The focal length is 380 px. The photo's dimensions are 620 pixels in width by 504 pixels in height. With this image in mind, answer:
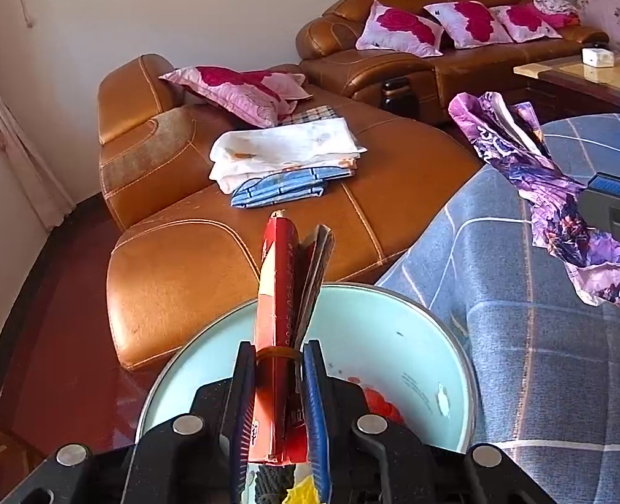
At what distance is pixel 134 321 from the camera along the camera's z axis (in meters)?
0.753

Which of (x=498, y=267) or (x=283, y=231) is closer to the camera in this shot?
(x=283, y=231)

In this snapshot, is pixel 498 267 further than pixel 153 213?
No

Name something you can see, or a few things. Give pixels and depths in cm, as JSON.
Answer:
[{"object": "pale blue basin", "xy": [406, 336], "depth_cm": 27.5}, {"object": "flattened red carton", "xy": [277, 299], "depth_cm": 12.8}]

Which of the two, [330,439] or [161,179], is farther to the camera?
[161,179]

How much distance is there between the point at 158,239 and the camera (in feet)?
2.917

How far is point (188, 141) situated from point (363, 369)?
0.942 metres

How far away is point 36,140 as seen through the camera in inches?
78.23

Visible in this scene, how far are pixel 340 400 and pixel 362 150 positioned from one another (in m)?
0.848

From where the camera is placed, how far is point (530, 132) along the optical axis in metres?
0.163

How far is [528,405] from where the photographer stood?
0.162 metres

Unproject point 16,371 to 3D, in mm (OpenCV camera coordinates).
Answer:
(-1289, 531, 1243)

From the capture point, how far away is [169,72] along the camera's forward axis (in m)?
1.359

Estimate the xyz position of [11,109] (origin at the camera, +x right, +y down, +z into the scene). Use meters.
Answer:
(-1.964, -0.981, 1.818)

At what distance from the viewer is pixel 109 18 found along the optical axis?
6.001 feet

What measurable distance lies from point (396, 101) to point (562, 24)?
1749 mm

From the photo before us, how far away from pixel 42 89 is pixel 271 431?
106.69 inches

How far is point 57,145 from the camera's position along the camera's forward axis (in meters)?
2.068
